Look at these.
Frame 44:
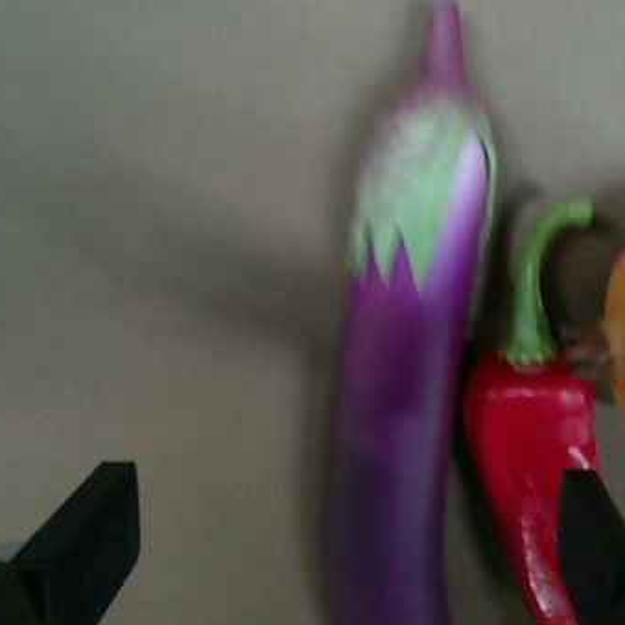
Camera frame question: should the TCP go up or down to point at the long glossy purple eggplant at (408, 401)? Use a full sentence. Aiming the end effector at the long glossy purple eggplant at (408, 401) requires, in the camera image, a move up.
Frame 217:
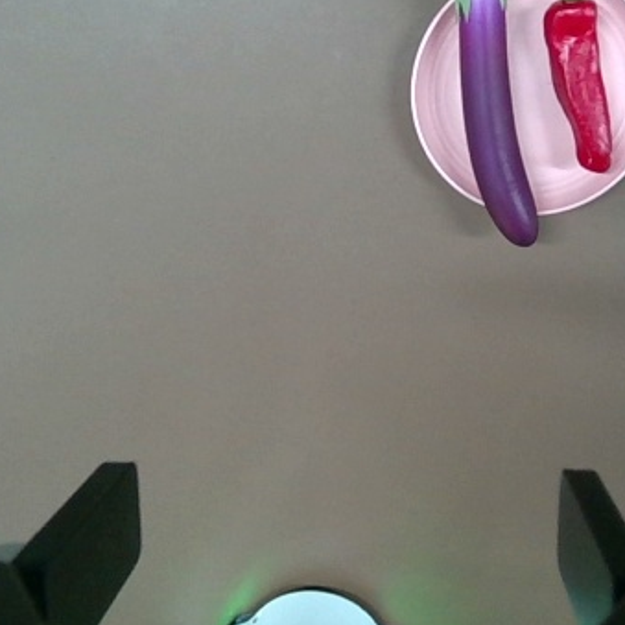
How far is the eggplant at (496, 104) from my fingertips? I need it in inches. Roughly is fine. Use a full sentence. Measured at the fingertips, my distance to the eggplant at (496, 104) is 16 in.
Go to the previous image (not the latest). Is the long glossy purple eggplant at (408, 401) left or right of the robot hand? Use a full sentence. The long glossy purple eggplant at (408, 401) lies to the gripper's right.
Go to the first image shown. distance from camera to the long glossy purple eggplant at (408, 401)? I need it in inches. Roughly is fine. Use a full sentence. From the lens, the long glossy purple eggplant at (408, 401) is about 8 in away.
